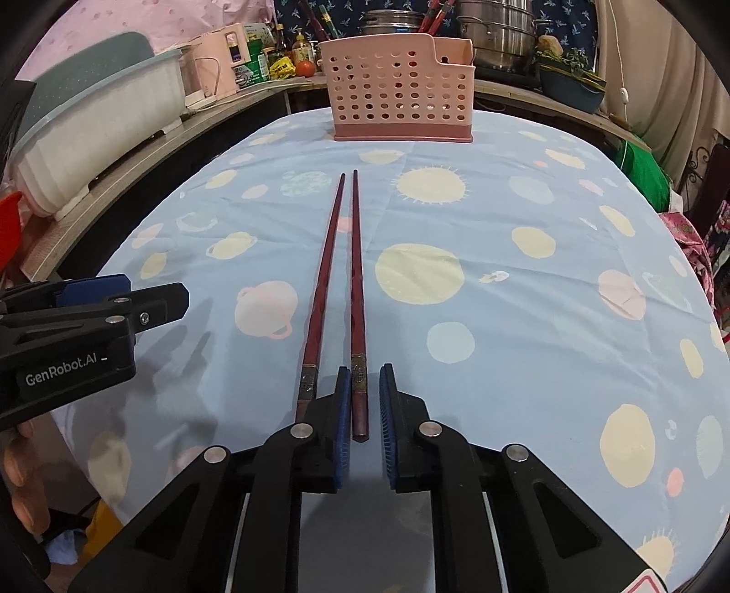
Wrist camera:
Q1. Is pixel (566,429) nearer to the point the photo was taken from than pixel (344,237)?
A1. yes

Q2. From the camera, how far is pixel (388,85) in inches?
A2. 10.3 in

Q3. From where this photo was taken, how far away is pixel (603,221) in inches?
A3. 7.4 in

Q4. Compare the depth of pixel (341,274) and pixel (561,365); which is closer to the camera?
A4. pixel (561,365)

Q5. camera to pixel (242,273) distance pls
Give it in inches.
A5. 7.3 in

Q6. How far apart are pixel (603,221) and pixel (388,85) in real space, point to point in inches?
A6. 11.0 in

